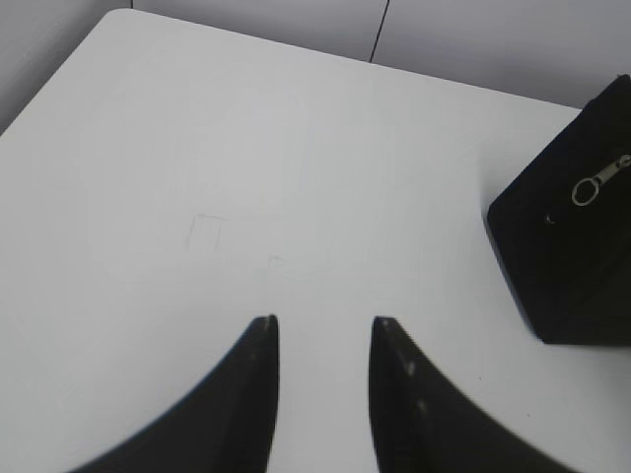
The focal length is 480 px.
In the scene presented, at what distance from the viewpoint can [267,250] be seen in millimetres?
386

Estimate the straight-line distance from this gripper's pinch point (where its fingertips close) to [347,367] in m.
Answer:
0.223

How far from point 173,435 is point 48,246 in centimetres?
32.9

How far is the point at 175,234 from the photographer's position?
0.377 metres

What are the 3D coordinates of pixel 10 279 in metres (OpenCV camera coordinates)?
(-0.208, 0.038, 0.330)

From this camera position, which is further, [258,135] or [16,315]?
[258,135]

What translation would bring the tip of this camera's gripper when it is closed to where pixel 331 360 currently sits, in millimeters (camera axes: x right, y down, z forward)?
(7, 62, 213)

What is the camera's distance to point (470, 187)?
18.95 inches

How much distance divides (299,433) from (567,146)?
0.926ft

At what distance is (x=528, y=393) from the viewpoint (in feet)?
1.132

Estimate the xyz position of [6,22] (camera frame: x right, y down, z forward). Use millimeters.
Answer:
(-273, -176, 425)

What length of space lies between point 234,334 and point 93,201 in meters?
0.159

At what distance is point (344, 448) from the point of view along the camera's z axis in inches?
11.69

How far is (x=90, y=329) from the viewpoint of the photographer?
12.47 inches

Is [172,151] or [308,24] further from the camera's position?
[308,24]

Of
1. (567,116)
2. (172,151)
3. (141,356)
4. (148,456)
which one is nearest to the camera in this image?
(148,456)

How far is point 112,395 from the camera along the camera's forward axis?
29.3cm

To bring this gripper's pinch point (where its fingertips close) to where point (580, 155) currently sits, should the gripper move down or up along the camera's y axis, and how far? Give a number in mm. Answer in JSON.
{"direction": "up", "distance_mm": 82}

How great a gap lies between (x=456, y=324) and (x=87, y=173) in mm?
319

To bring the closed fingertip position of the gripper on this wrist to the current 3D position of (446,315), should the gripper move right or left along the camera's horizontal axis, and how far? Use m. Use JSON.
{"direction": "right", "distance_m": 0.096}

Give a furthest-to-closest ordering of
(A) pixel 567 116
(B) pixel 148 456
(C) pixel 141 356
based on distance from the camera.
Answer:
(A) pixel 567 116
(C) pixel 141 356
(B) pixel 148 456

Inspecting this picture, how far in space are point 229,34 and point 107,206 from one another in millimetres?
304

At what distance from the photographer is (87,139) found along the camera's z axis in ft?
1.393

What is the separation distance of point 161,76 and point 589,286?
43.7cm

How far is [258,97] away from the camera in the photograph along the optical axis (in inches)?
20.30

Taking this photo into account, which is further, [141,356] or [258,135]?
[258,135]

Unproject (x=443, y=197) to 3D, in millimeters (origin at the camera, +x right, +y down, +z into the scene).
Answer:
(120, -24, 465)
